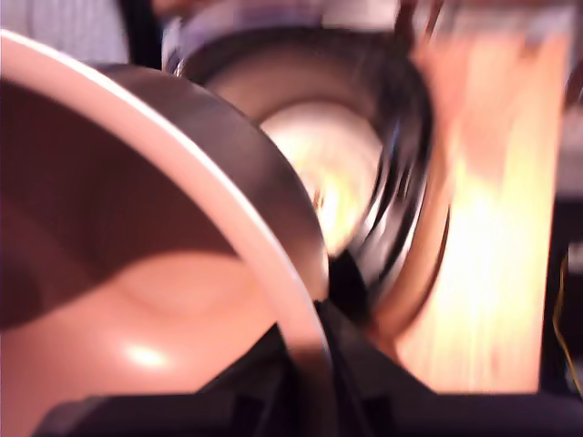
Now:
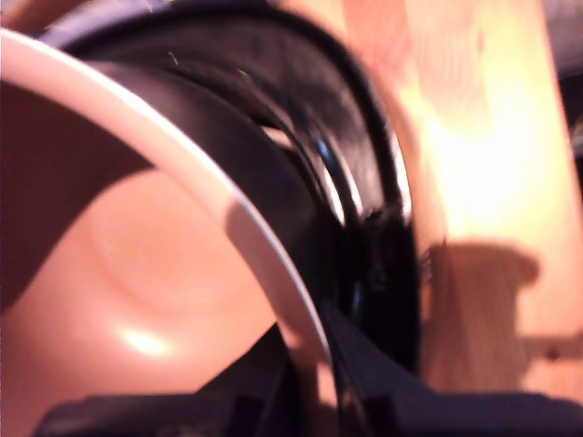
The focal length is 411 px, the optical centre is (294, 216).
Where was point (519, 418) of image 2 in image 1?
on the gripper
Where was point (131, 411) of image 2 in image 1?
on the gripper
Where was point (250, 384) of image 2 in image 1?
on the gripper
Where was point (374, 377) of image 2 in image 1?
on the gripper
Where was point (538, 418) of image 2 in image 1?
on the gripper
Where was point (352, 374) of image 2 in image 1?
on the gripper
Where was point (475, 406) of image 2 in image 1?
on the gripper
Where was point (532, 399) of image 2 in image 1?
on the gripper
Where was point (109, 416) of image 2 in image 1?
on the gripper
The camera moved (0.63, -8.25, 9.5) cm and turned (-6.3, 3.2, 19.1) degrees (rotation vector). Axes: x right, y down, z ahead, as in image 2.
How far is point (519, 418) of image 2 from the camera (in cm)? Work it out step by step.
Match in image 1: it moves with the camera, so can't triangulate
Depth by eye ≈ 5.2 cm
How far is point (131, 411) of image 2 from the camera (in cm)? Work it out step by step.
Match in image 1: it moves with the camera, so can't triangulate
Depth by eye ≈ 5.7 cm
